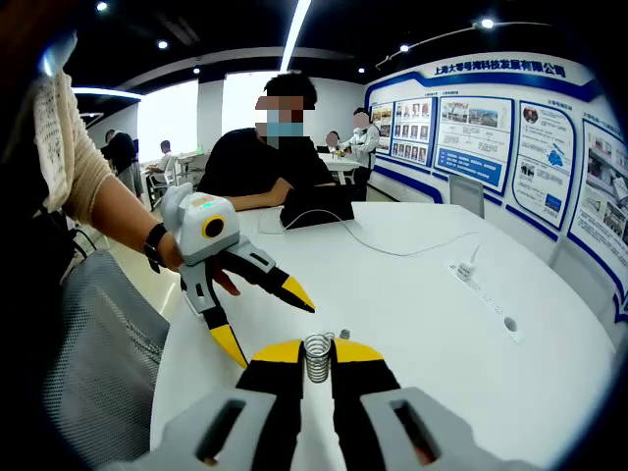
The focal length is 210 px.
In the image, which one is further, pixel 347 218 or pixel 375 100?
pixel 375 100

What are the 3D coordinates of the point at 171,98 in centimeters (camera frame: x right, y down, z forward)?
(-314.8, -309.0, 275.6)

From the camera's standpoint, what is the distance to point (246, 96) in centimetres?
334.0

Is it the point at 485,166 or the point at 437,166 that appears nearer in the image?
the point at 485,166

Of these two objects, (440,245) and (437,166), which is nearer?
(440,245)

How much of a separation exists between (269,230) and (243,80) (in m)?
4.48

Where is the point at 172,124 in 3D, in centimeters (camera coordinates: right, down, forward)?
(-311.3, -253.1, 305.2)

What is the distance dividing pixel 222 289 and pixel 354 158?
96.86 inches

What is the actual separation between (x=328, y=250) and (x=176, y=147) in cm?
467.8

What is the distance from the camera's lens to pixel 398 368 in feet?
0.72

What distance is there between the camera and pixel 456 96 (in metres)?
1.65

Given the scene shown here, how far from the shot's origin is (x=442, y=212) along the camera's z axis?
31.81 inches

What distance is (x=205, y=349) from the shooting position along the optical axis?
0.739 ft

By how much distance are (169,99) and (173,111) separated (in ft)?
1.12

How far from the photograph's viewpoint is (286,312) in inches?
12.04

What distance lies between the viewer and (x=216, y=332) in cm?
16.8

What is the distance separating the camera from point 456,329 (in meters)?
0.27

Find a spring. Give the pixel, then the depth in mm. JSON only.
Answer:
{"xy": [316, 358], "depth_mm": 111}
